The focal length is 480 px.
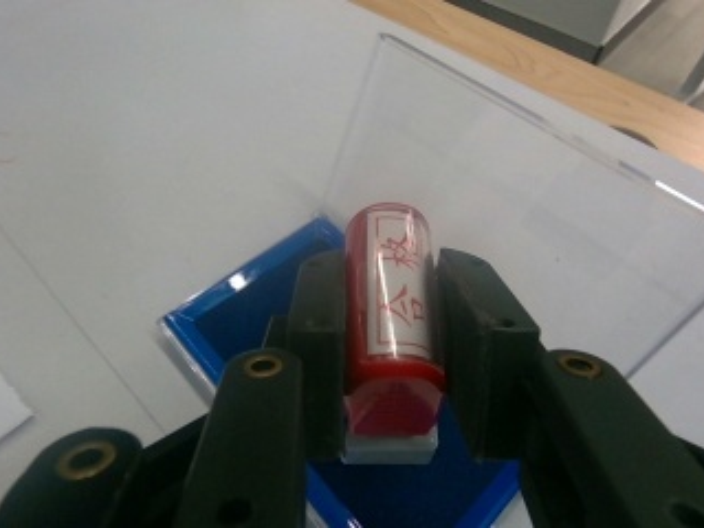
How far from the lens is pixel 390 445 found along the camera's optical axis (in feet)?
0.322

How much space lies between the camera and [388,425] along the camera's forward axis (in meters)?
0.095

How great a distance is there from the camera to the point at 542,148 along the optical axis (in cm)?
18.7

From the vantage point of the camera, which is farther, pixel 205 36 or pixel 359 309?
pixel 205 36

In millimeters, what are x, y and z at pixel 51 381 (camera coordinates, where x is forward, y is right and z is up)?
(185, -118, -46)

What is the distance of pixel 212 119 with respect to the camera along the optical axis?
0.287 metres

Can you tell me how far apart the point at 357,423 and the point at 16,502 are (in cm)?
5.7

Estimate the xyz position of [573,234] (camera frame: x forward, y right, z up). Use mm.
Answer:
(199, 92, 12)

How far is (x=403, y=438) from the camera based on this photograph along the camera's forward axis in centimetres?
9.8

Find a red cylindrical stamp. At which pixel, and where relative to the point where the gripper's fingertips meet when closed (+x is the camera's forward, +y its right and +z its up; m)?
(390, 298), offset (-0.021, -0.001, 0.000)

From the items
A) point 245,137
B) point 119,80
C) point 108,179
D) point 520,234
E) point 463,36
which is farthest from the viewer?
point 463,36

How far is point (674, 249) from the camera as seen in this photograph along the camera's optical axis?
0.176m

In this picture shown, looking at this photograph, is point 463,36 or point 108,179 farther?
point 463,36

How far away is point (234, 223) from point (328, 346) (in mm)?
175

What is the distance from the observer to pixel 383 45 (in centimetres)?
17.6

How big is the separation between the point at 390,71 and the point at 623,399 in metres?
0.152

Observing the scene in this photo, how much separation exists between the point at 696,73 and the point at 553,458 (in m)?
1.749

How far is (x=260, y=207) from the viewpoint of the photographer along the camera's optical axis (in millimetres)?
246
